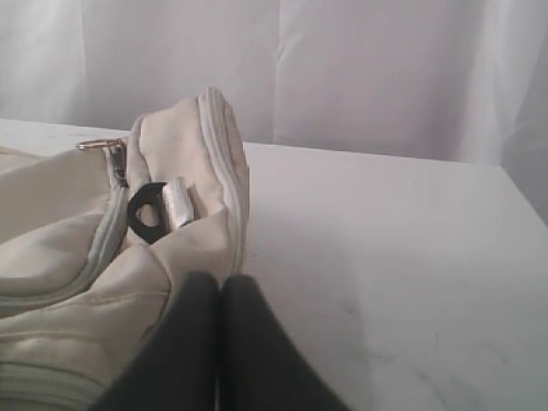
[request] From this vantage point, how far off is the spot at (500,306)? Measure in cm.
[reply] 48.5cm
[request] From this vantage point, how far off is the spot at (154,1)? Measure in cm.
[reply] 69.9cm
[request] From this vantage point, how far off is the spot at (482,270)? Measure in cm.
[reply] 52.6cm
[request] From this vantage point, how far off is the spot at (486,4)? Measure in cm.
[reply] 67.7cm
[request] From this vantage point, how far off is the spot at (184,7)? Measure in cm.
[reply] 70.0cm
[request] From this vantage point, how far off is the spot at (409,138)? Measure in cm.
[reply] 76.7cm
